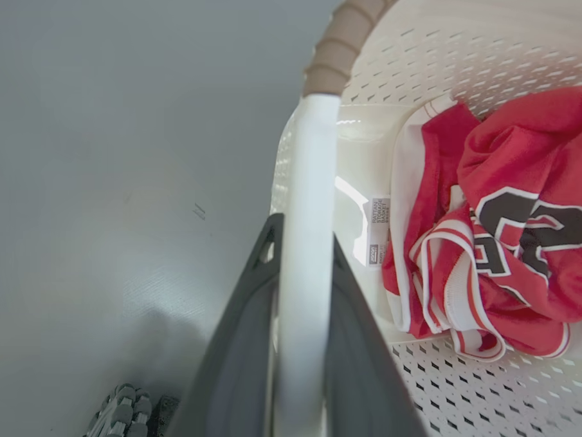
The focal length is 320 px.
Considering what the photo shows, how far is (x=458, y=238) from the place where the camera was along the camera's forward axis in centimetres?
18.0

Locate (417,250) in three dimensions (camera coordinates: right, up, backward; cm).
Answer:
(7.9, -2.0, -19.9)

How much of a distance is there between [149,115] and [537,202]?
0.27 metres

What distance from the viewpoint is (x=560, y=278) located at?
0.17 metres

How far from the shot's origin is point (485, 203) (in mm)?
169

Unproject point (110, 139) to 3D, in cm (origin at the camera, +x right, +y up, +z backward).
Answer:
(-14.6, 6.4, -24.7)

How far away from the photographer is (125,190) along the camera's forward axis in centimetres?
25.2

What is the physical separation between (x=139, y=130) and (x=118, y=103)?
2.7 cm

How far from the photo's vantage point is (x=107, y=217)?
253mm

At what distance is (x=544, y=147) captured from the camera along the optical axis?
0.16 metres

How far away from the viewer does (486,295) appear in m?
0.18

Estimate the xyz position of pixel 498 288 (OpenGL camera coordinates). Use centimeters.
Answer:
(12.1, -4.1, -18.4)

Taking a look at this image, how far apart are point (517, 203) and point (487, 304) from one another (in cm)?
6.4

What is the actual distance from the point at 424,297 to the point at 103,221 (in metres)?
0.25

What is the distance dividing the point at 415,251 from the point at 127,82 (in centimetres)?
25.1

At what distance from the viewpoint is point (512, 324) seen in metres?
0.19

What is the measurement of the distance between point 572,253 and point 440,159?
0.287 ft

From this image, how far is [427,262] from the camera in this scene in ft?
0.63
